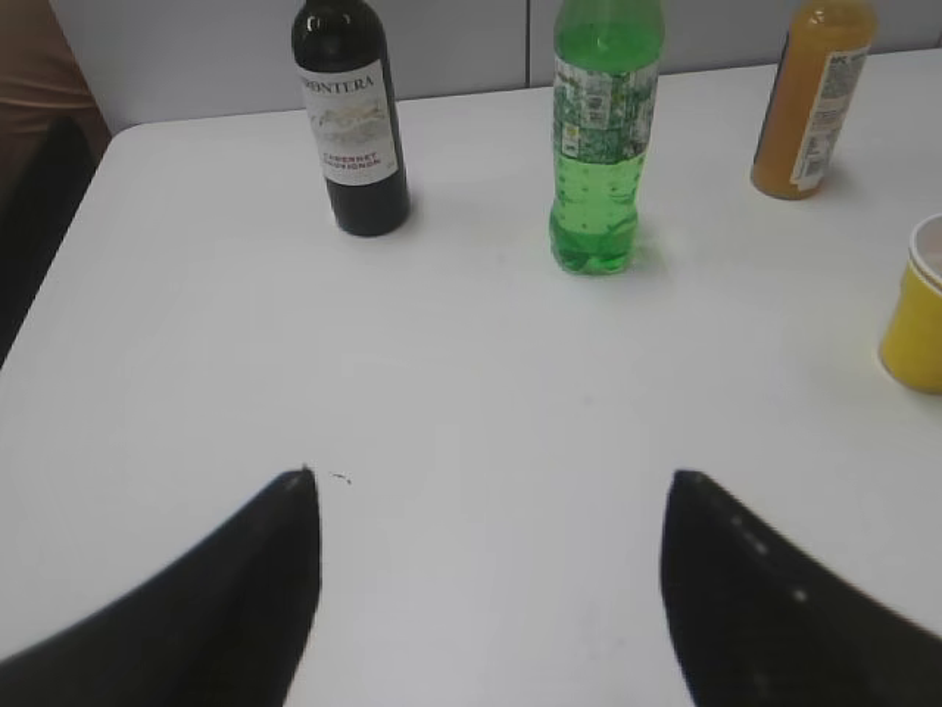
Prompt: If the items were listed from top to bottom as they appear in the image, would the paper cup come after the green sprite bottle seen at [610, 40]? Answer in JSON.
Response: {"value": "yes"}

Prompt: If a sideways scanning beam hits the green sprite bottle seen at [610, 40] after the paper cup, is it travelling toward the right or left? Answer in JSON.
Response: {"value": "left"}

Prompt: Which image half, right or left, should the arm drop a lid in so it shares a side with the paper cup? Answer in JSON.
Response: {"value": "right"}

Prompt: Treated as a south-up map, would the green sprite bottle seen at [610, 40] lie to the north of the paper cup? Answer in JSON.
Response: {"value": "no"}

